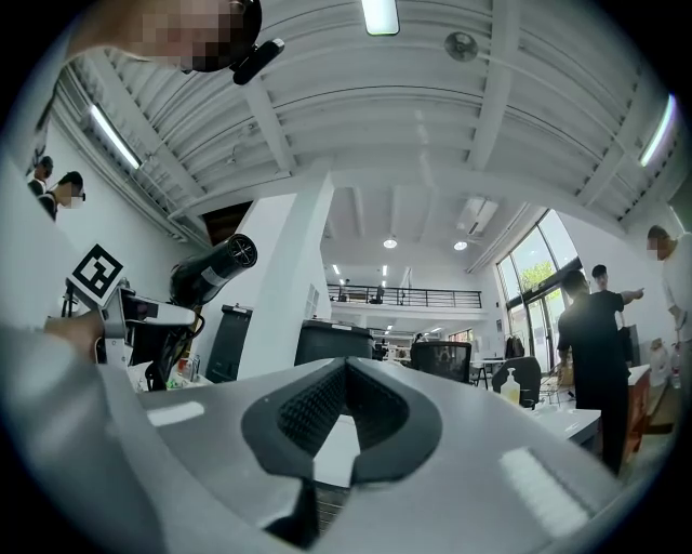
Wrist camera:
Need depth of the hair dryer at 211,271 from the camera.
0.17 metres.
For point 479,172 and point 444,316, which is farther from the camera?
Point 444,316.
Could you estimate how much farther point 230,195 is from the camera than point 295,213?
0.57 metres.
Between point 230,195 and the hair dryer at 211,271, what's the distance?
2.26 metres.
Please tell me the depth of point 372,181 as seen from the camera.
1.44 metres.
Does point 437,263 or point 354,142 sit farther from the camera?
Point 437,263.
